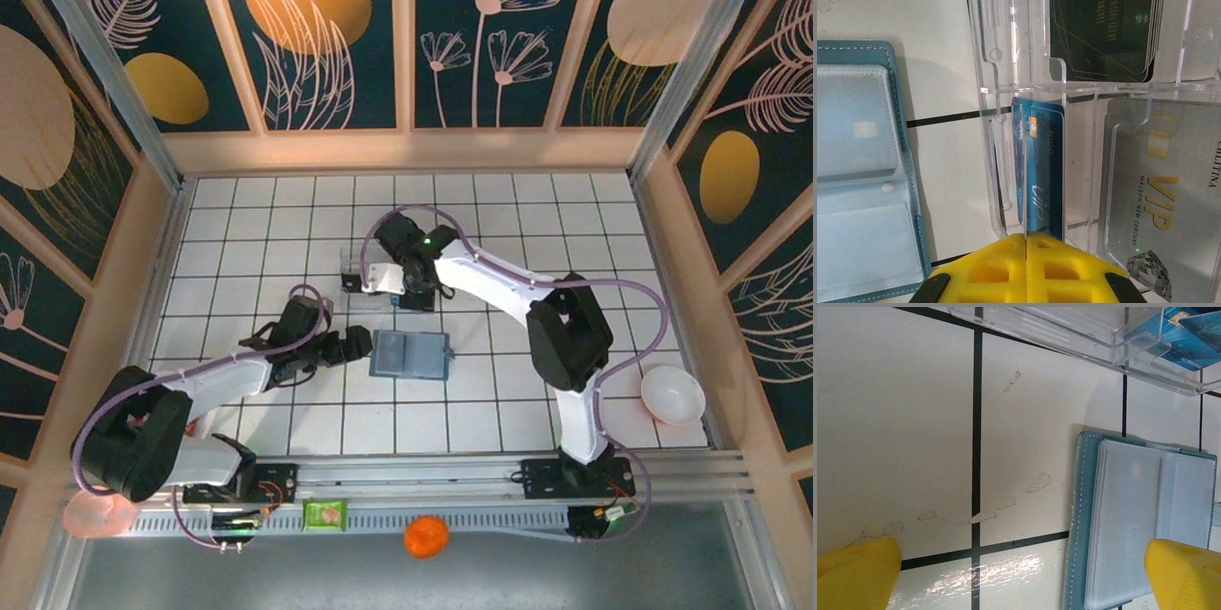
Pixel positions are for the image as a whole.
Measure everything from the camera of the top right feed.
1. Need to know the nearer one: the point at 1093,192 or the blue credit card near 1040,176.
blue credit card near 1040,176
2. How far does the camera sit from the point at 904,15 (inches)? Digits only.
5.0
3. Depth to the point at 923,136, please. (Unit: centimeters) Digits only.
14.7
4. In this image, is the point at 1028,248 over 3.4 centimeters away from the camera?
Yes.
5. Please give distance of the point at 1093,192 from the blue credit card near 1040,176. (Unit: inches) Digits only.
3.2
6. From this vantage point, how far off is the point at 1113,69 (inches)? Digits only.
3.7
